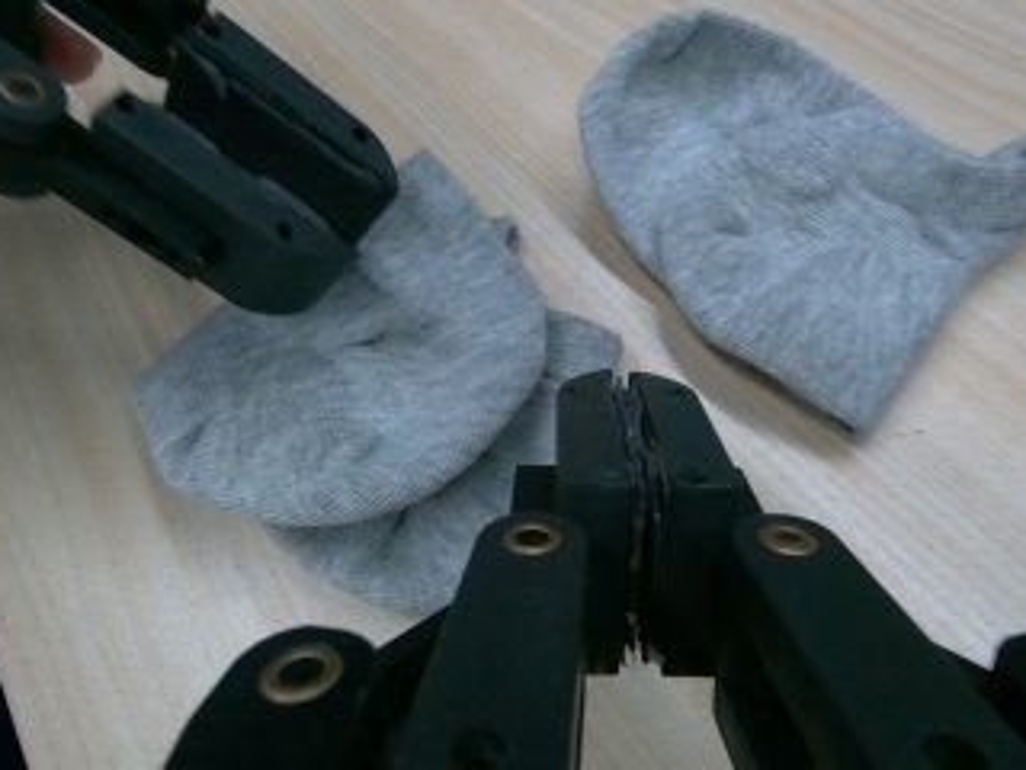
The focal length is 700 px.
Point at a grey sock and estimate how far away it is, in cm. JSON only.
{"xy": [812, 222], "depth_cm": 15.3}
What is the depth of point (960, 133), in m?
0.175
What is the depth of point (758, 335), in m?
0.134
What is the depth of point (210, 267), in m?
0.112
